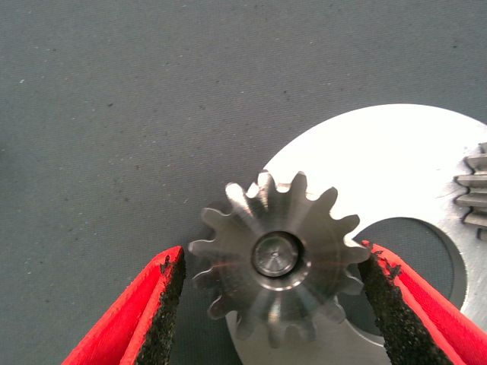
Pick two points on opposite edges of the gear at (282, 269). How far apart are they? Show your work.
True size: about 4.6 cm
Endpoints: (255, 185), (304, 338)
Apparent size = sqrt((304 - 255)^2 + (338 - 185)^2) = 161 px
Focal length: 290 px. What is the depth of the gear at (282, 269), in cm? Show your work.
Distance from the camera = focal length * true size / apparent size = 290 * 4.6 / 161 = 8.3 cm
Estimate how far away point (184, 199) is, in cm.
11.8
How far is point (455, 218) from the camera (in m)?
0.111
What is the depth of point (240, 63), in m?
0.118
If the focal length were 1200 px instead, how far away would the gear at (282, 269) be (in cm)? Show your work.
Distance from the camera = focal length * true size / apparent size = 1200 * 4.6 / 161 = 34.3 cm
